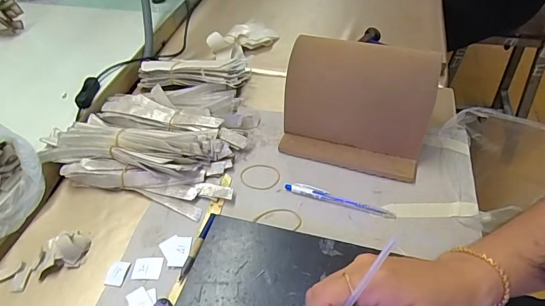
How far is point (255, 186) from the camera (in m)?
0.515
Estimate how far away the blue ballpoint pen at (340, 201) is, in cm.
48.1
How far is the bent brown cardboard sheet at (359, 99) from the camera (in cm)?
50.7
